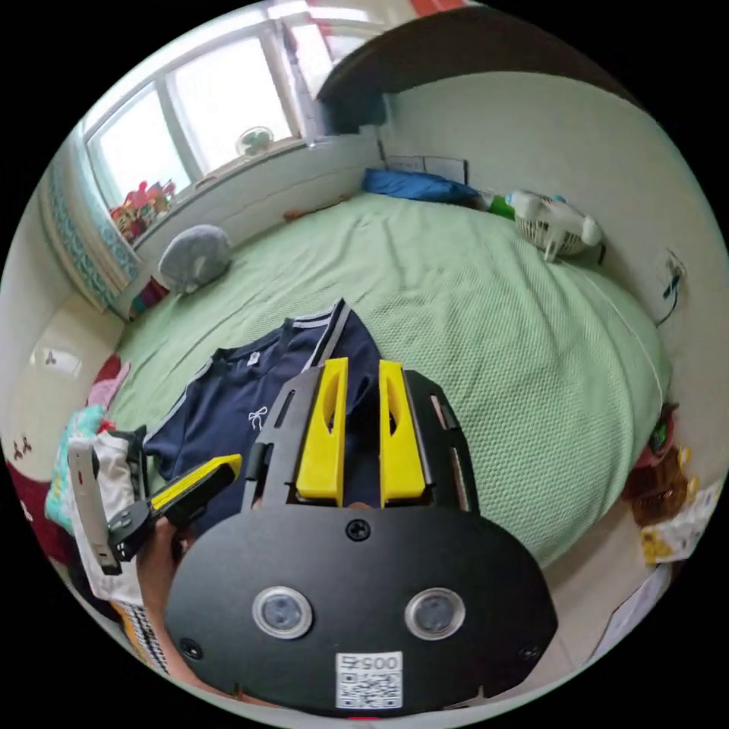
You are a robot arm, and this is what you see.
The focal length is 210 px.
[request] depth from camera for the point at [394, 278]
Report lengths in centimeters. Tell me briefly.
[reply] The point at [394, 278] is at a depth of 43 centimeters.
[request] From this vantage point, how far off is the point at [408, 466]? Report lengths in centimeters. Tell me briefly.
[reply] The point at [408, 466] sits 7 centimeters from the camera.
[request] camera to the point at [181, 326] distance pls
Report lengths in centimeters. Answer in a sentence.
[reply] From the viewpoint of this photo, the point at [181, 326] is 64 centimeters away.
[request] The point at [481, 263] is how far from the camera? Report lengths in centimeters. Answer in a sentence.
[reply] The distance between the camera and the point at [481, 263] comes out to 40 centimeters.
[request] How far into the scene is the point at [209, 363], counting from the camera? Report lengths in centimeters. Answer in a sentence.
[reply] The distance from the camera to the point at [209, 363] is 39 centimeters.
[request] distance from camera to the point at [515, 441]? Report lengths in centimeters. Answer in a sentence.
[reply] Seen from the camera, the point at [515, 441] lies at a depth of 22 centimeters.
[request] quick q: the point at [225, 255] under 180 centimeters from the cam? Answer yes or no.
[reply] yes
